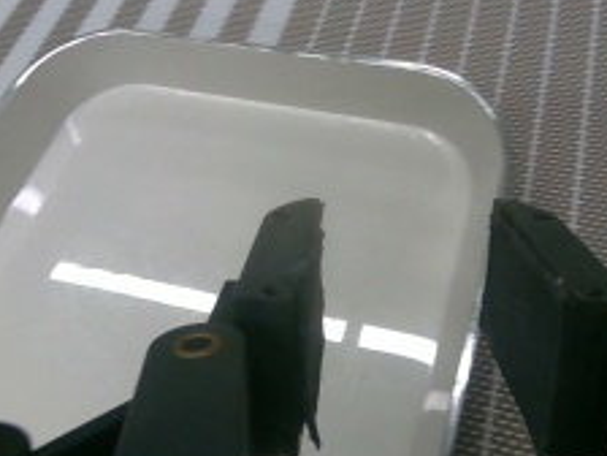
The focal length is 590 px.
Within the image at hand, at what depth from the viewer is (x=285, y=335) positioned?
0.075 metres

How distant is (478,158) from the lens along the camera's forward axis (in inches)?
6.46

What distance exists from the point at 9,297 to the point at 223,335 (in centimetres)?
12.7

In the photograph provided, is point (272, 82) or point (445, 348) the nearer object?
point (445, 348)

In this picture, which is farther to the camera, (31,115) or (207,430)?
(31,115)

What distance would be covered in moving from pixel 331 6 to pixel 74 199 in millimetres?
107

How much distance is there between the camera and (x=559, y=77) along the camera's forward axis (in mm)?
173

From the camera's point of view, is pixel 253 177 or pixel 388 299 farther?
pixel 253 177

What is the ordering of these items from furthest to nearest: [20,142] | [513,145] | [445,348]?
[20,142]
[513,145]
[445,348]

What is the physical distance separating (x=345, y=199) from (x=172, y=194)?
53 millimetres

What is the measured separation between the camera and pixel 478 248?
15.5cm

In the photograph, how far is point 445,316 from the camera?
149mm

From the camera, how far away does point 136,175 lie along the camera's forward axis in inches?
7.38

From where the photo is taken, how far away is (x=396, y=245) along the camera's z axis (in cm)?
16.0

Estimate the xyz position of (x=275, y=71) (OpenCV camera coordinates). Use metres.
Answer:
(-0.009, -0.048, 0.182)

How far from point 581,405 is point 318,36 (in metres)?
0.159

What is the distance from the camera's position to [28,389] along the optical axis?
0.162m

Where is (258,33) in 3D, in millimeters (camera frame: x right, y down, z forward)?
(-15, -68, 205)

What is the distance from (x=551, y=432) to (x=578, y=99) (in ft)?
0.420

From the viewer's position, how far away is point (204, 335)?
0.073 meters

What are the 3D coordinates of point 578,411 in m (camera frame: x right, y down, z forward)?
(0.034, 0.022, 0.070)

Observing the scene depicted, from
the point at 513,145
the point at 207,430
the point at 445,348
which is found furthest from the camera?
the point at 513,145
